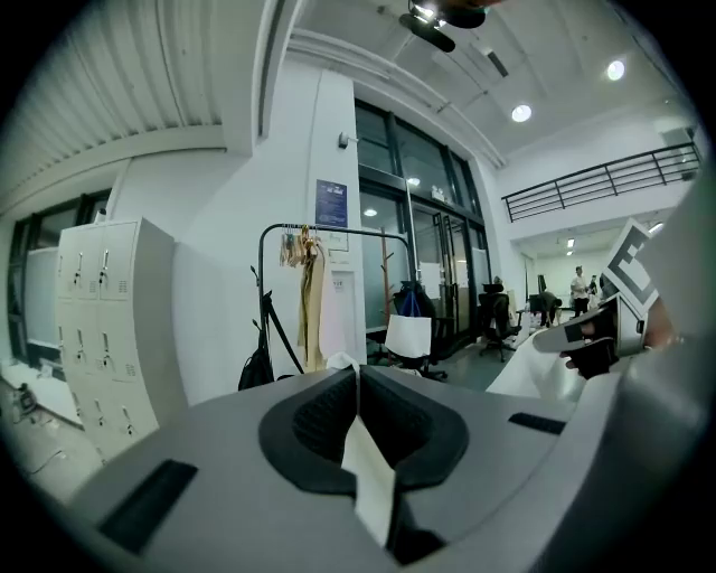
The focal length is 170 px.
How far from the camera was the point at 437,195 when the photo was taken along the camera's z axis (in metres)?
2.592

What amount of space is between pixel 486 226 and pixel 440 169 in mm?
1777

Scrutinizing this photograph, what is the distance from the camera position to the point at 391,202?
2.386 m

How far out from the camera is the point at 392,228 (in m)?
2.346

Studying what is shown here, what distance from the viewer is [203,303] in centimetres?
99.5

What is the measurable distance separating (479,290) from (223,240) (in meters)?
4.248

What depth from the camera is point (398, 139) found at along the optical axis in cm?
241.9

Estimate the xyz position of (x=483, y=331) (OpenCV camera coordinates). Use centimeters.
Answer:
(212.3, 80.6, 238.5)

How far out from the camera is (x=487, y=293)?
2.346 m

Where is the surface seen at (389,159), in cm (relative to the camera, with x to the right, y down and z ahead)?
(57.4, -212.6, 250.0)

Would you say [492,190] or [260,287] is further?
[492,190]

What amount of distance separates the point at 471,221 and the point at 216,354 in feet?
15.114

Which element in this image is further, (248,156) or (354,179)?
(354,179)

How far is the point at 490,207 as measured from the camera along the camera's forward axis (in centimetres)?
330.7

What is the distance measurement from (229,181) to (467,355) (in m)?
3.883

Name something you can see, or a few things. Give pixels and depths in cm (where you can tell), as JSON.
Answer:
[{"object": "clothes rack", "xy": [322, 294], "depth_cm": 74.6}, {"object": "cloth", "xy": [366, 471]}]

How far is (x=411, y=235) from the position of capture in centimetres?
230.8

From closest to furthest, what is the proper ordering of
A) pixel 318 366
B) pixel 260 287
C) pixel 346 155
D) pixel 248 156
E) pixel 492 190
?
1. pixel 318 366
2. pixel 260 287
3. pixel 248 156
4. pixel 346 155
5. pixel 492 190
